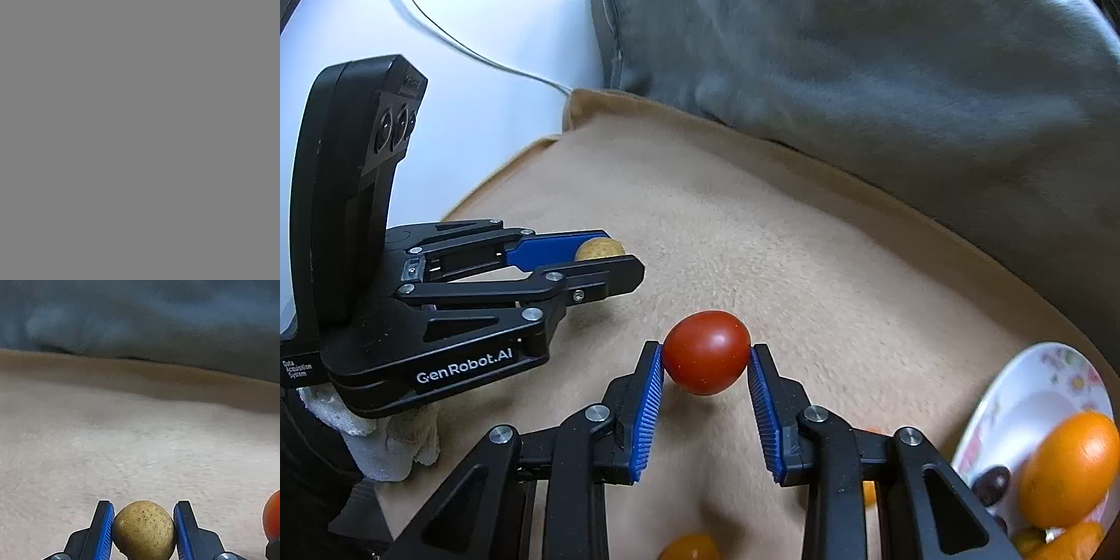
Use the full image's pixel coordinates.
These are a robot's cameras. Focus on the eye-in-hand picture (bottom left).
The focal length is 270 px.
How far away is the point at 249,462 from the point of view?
0.199 m

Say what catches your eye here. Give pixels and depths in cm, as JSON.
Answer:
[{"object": "tan blanket", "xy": [17, 455], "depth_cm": 16.3}, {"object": "brown fruit", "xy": [145, 534], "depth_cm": 9.5}]

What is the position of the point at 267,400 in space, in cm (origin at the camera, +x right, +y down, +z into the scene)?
(12.7, -2.1, 25.0)

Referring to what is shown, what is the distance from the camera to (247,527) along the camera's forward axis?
6.29 inches

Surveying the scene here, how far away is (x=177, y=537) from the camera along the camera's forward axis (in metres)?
0.099

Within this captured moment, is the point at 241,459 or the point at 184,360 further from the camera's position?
the point at 184,360

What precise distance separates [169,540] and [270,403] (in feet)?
0.667

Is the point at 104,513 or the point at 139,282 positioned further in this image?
the point at 139,282

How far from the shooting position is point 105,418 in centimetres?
19.9

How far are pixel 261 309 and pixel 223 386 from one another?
0.083 meters

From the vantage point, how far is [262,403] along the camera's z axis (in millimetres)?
248

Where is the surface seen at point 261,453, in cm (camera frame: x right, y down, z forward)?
(10.1, 2.6, 20.8)

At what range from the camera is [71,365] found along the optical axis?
21.9cm

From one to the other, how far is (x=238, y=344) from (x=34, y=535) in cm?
20.4

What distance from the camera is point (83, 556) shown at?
0.077 m

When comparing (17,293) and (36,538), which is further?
(17,293)

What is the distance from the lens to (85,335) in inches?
8.20

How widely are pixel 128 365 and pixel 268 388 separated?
5.56 inches
